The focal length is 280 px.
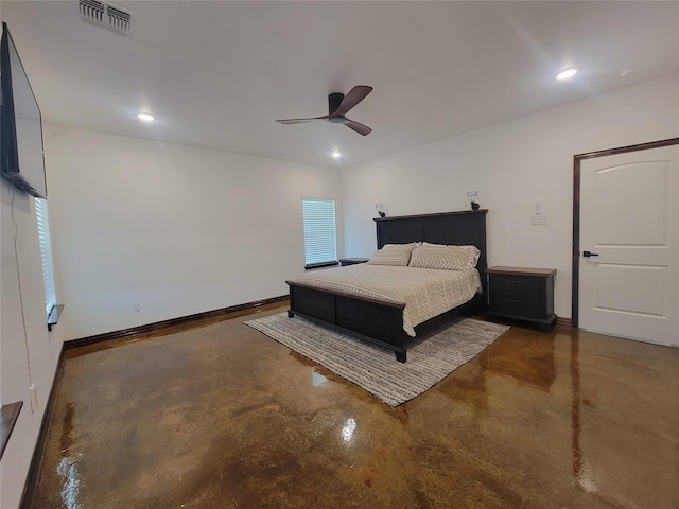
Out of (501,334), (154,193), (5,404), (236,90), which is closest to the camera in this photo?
(5,404)

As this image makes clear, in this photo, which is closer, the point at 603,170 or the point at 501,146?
the point at 603,170

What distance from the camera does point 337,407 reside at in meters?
2.05

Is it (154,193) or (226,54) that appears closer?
(226,54)

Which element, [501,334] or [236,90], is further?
[501,334]

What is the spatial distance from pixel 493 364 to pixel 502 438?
1.01 metres

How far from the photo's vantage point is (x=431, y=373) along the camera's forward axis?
2.43 meters

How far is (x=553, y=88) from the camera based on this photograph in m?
2.85

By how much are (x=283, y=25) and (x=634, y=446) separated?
3.28m

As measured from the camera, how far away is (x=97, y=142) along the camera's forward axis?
3.48 m

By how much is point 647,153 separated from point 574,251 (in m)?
1.14

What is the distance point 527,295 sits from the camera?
332 centimetres

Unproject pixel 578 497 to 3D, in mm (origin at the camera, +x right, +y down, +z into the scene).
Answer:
(1110, 1130, 1308)

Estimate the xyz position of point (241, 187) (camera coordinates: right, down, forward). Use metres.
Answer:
(-1.65, -1.13, 4.73)

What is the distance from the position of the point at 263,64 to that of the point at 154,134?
2.30m

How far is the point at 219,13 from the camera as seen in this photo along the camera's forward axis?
5.58 feet

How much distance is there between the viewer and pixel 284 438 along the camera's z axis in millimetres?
1767

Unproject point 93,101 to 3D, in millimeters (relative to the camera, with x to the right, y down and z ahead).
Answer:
(-2359, -1473, 2707)

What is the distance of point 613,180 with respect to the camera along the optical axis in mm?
3006

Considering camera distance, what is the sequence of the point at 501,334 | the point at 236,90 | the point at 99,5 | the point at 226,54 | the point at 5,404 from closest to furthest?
the point at 5,404
the point at 99,5
the point at 226,54
the point at 236,90
the point at 501,334

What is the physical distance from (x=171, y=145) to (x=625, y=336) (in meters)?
6.09

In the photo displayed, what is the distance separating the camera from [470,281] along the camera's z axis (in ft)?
12.0

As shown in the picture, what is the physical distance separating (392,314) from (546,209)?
2.46m
